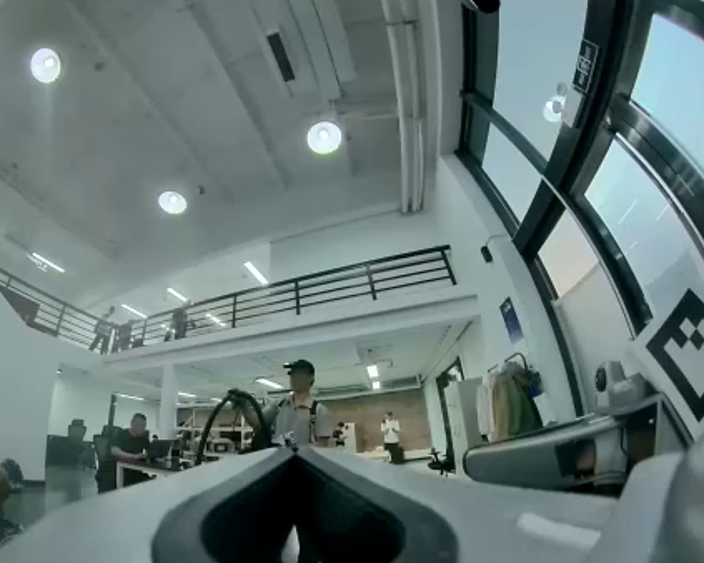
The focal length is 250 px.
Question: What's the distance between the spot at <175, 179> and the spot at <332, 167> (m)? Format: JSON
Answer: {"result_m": 3.101}

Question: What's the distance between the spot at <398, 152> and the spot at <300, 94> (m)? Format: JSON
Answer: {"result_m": 2.023}

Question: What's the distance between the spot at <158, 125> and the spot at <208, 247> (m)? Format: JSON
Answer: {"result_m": 2.561}

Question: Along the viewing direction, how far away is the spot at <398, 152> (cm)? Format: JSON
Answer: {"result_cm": 465.9}

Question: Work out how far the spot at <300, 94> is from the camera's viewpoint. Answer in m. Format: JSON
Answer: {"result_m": 3.524}

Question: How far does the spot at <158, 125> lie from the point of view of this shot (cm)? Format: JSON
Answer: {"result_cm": 324.0}

